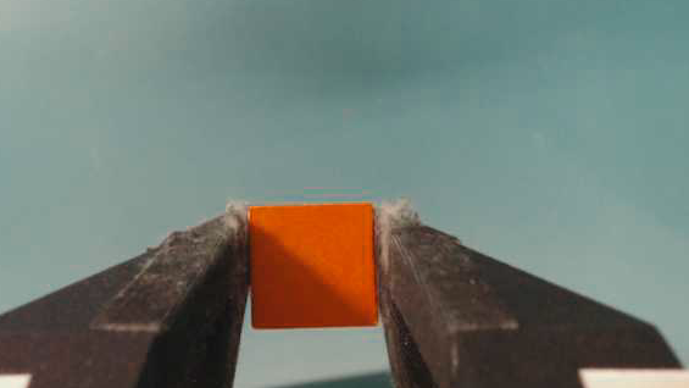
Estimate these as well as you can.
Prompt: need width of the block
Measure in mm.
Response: about 24 mm

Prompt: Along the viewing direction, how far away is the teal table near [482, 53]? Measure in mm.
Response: about 324 mm

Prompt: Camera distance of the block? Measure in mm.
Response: about 154 mm

